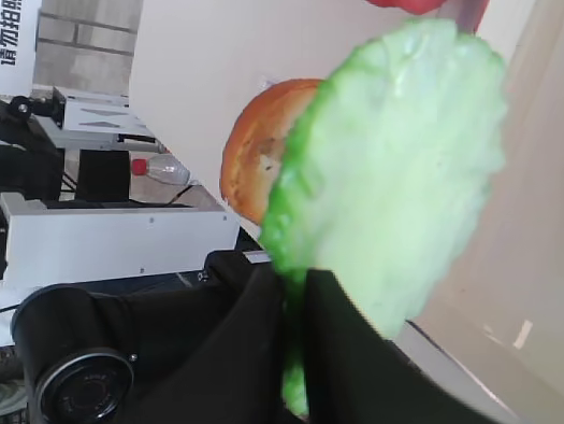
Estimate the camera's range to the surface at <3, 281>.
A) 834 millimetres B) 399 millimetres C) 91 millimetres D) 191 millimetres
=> A
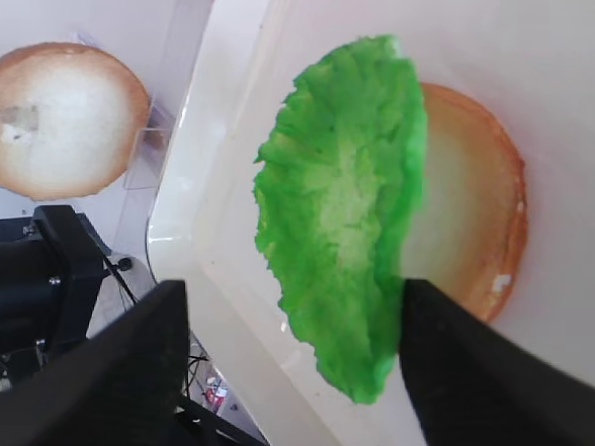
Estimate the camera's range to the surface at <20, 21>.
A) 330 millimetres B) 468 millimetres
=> B
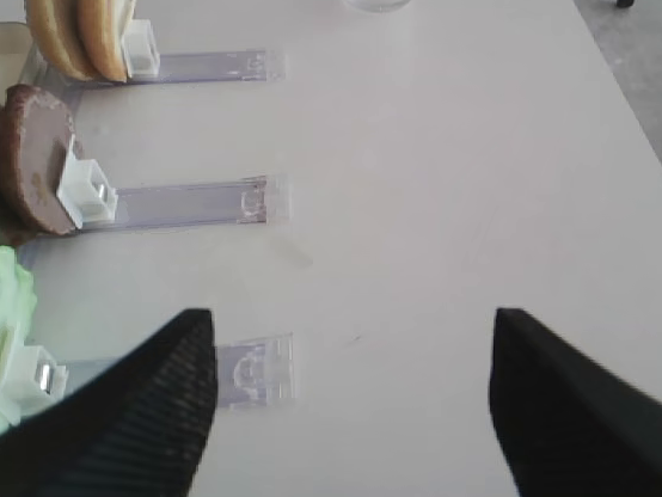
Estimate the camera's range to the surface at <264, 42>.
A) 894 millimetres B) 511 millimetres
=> B
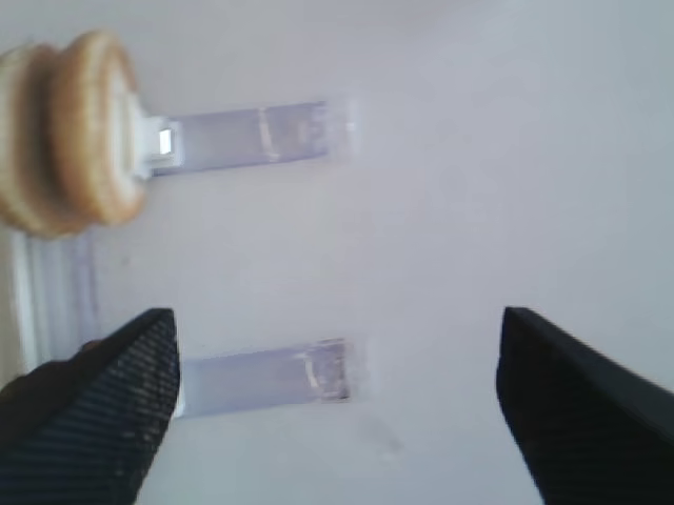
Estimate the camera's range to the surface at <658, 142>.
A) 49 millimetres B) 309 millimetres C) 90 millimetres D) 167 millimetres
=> B
